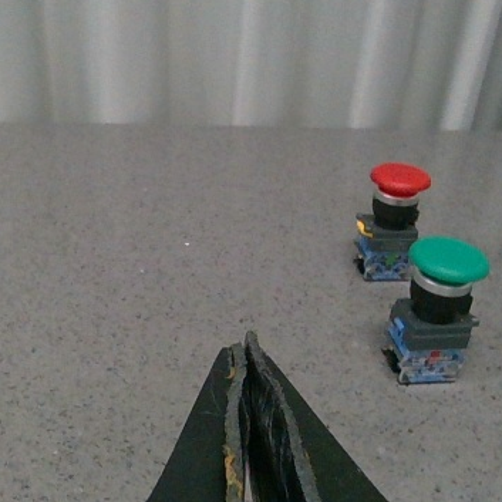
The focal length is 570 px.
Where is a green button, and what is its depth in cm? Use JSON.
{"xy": [447, 259], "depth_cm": 27.7}
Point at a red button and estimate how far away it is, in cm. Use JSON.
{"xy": [397, 179], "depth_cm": 36.2}
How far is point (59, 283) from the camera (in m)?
0.39
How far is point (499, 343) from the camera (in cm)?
33.9
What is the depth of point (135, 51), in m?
0.65
